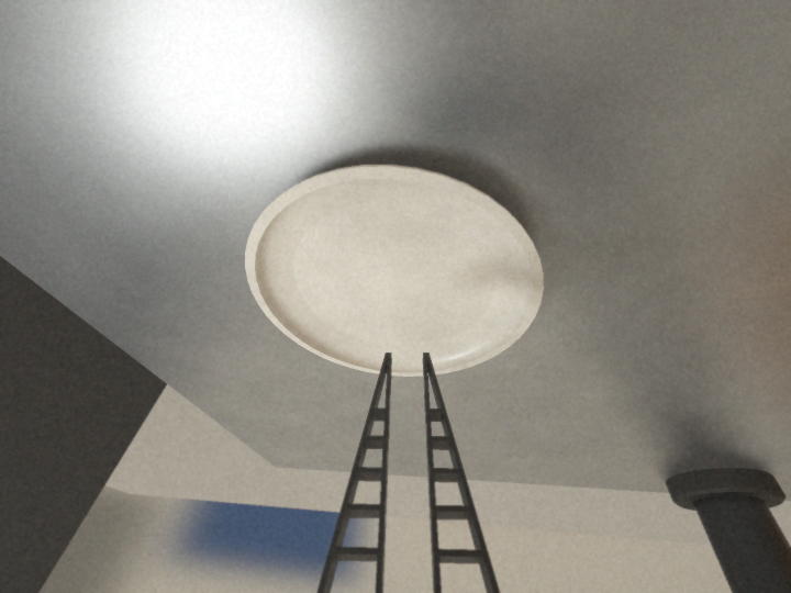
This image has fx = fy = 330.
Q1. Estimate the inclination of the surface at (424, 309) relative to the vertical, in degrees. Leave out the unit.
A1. 90

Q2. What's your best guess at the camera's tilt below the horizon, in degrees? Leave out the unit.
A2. 42

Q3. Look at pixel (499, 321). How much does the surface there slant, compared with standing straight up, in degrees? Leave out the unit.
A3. 65

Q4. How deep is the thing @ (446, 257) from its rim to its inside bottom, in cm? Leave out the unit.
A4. 1.1

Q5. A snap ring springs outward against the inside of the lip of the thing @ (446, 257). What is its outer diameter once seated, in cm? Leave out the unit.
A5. 14.0

